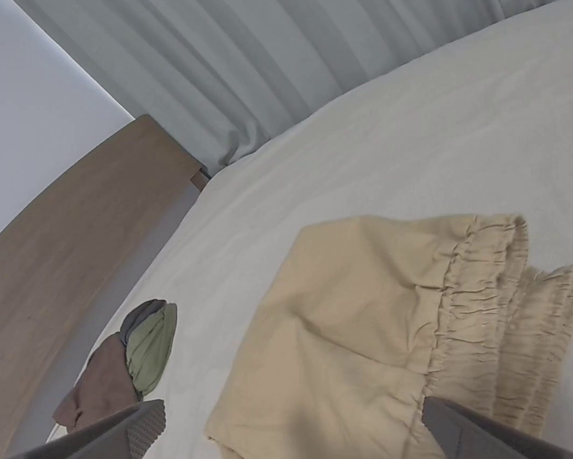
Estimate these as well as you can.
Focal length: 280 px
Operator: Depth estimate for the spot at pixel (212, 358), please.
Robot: 32.2 cm.
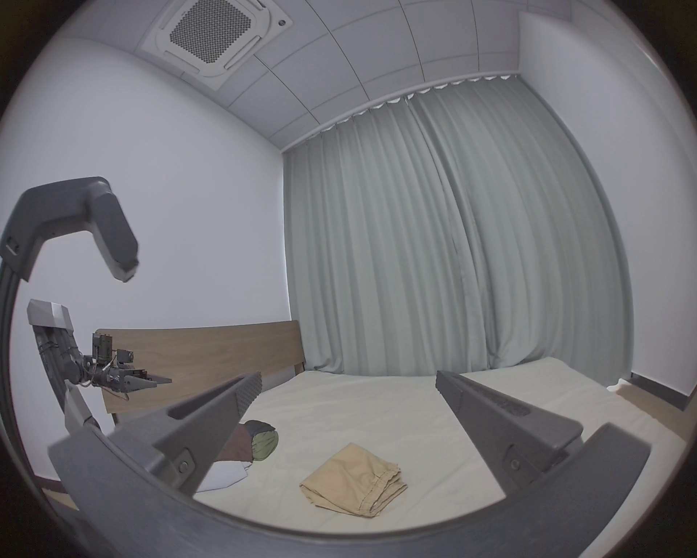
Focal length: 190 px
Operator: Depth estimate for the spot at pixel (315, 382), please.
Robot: 129.7 cm.
